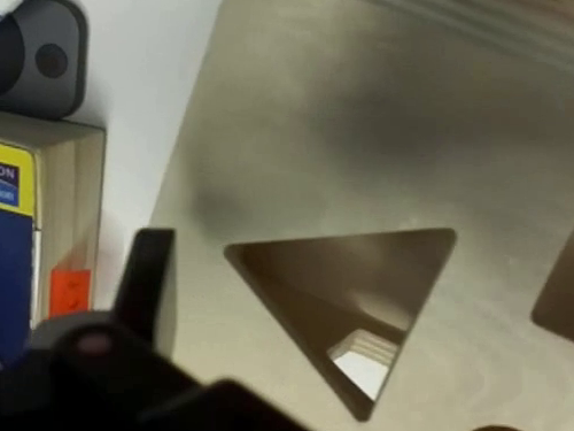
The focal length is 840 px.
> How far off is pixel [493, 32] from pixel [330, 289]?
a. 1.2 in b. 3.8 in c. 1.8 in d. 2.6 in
d.
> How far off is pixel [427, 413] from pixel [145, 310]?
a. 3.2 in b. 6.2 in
a.
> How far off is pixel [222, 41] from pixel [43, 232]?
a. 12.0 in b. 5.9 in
b.
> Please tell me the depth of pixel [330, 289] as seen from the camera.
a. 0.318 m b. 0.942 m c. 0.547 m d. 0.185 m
d.
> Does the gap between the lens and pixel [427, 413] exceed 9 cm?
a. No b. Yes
b.
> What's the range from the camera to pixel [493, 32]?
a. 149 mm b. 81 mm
a.
